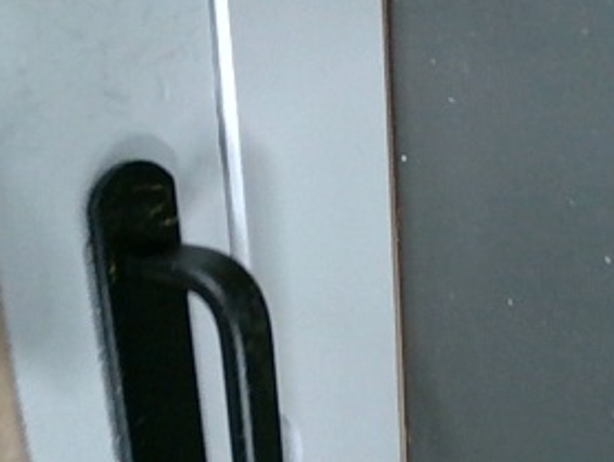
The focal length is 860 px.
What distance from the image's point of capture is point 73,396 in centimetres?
19.0

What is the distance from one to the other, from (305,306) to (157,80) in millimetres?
96

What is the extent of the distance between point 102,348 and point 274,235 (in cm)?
7.3

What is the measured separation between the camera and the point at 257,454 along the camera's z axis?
0.20m

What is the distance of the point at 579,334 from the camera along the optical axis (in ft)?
1.06

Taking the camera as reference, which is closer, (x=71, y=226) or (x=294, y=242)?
(x=71, y=226)

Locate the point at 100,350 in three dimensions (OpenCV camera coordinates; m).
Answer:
(-0.047, 0.027, 0.198)

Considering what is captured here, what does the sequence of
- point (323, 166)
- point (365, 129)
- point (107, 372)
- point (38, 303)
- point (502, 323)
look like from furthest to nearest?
point (502, 323) → point (365, 129) → point (323, 166) → point (107, 372) → point (38, 303)

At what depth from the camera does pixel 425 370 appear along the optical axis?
14.18 inches

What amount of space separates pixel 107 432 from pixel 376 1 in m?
0.19

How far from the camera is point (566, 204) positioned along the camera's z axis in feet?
1.03

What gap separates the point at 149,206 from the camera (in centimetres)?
20.6

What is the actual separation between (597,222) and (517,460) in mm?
107

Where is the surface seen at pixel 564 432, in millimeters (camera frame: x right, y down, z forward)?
(103, 80, 336)

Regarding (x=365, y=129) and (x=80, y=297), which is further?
(x=365, y=129)

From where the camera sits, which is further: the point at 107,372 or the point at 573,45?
the point at 573,45

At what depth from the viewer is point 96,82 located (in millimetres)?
192

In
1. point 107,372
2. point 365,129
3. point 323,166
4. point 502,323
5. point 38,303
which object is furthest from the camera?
point 502,323

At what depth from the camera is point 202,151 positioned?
0.743 feet

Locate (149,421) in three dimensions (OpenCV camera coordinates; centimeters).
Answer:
(-3.8, 4.6, 20.8)

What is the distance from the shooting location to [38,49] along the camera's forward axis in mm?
176

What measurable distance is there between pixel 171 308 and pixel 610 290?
0.585 ft

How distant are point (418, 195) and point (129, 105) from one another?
0.541 ft
